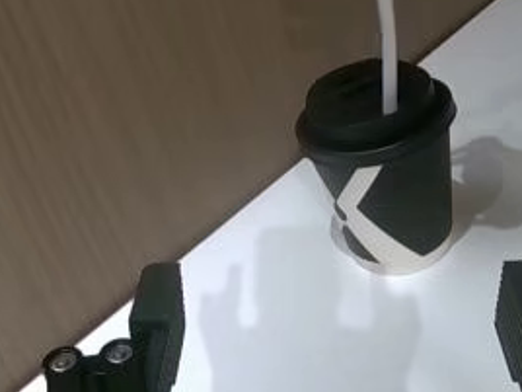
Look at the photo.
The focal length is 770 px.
How wide must the gripper open to fit around the black cup? Round it. Answer in a sentence. Answer: The black cup is roughly 0.08 meters across.
length the black cup please
Round it. Answer in a sentence. Answer: Measured along its longest side, the black cup is about 0.12 meters.
